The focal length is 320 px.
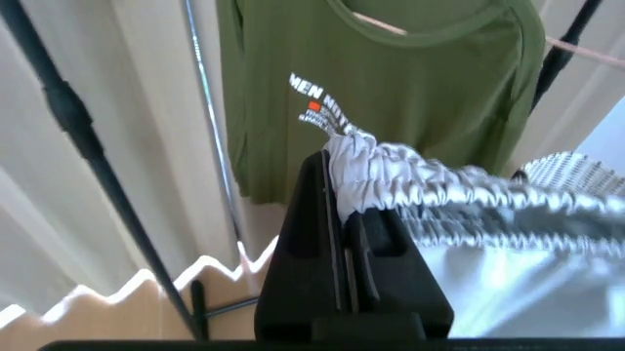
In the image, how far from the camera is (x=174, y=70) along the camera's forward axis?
1.823 feet

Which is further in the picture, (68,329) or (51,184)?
(68,329)

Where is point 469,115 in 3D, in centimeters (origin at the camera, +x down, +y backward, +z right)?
(-5.6, -30.5, 15.4)

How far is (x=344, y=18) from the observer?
34.4 centimetres

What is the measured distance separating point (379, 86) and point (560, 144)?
4.128 ft

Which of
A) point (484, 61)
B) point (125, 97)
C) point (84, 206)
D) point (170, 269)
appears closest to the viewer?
point (484, 61)

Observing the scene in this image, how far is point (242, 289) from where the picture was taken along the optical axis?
1028mm

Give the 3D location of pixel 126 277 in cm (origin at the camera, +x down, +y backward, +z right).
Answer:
(32.5, -99.0, -56.5)

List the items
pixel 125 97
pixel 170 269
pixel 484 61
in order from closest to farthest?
pixel 484 61 → pixel 125 97 → pixel 170 269

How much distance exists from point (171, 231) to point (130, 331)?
341 millimetres

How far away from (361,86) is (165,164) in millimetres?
528

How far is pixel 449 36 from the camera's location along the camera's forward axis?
0.285m

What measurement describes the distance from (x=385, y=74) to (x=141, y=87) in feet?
1.524

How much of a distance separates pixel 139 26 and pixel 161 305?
0.821 meters

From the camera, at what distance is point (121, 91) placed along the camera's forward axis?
1.881 ft

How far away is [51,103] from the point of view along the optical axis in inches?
13.08

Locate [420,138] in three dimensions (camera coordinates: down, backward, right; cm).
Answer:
(-3.8, -35.5, 12.4)

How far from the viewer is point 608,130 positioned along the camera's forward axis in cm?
114.1

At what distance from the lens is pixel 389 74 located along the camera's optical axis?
34.5 cm

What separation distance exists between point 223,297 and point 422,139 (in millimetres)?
878

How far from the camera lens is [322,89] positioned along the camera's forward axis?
1.404ft

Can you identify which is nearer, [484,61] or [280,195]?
[484,61]

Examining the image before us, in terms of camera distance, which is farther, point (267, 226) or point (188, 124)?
point (267, 226)
